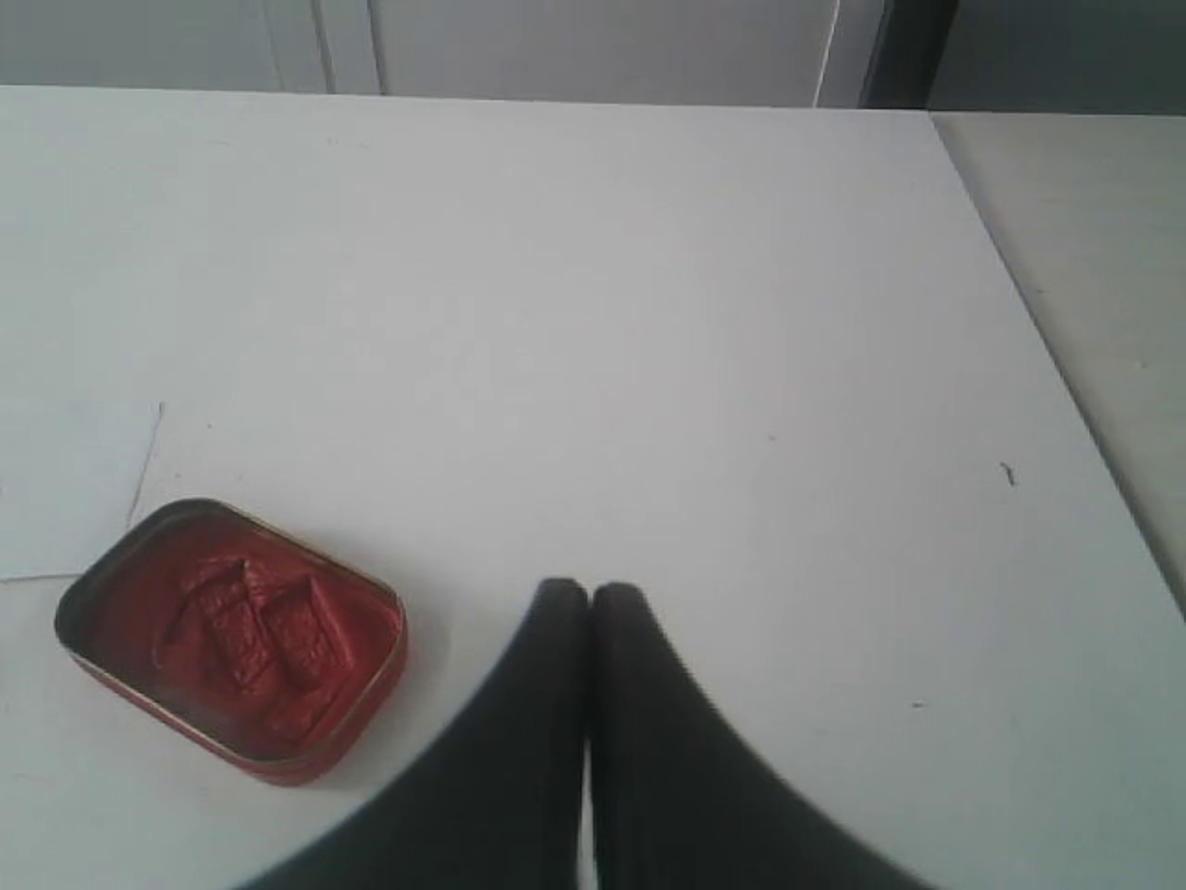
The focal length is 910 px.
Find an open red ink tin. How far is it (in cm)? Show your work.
Position in the image: (234, 633)
Endpoints: (178, 731), (288, 537)
Size in the image = sqrt((288 - 178)**2 + (731 - 537)**2) = 223 px
Real size ~ 8.6 cm
Depth = focal length * real size / size in the image = 910 * 8.6 / 223 = 35.1 cm
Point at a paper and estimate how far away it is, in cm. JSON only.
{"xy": [65, 486], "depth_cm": 44.0}
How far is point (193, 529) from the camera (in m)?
0.40
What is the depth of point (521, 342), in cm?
51.2
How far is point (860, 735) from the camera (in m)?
0.36
